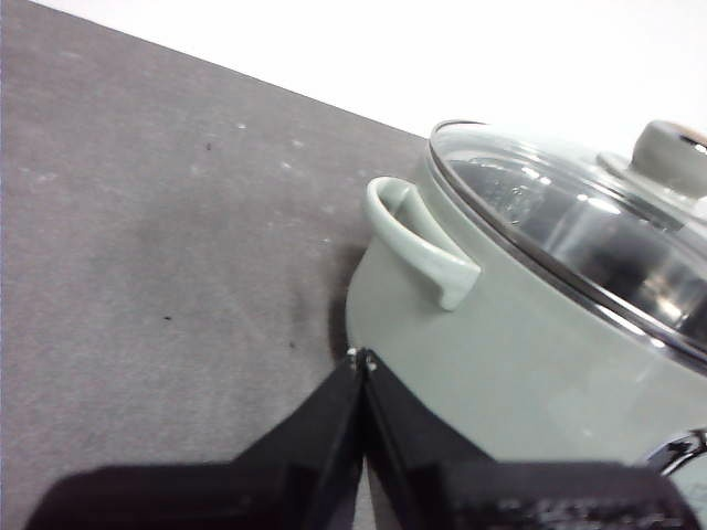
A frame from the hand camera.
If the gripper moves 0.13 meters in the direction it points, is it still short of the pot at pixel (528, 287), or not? No.
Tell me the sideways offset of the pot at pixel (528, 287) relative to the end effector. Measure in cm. For the pot at pixel (528, 287): 6.5 centimeters to the right.
